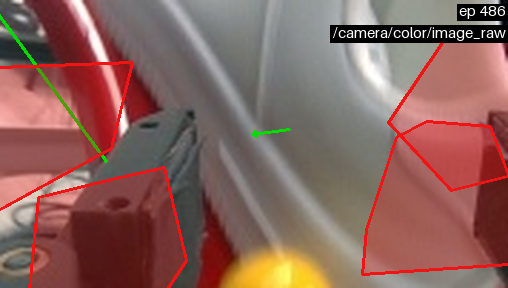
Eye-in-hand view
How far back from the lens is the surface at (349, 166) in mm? 174 mm
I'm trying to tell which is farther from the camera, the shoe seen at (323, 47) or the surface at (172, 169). the shoe seen at (323, 47)
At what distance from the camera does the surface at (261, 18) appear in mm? 189 mm
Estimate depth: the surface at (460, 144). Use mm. 167 mm
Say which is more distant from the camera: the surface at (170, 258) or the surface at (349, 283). the surface at (349, 283)
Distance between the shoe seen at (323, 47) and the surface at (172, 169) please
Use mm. 92 mm
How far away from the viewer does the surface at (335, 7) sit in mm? 175 mm
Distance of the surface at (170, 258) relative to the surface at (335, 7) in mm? 107 mm
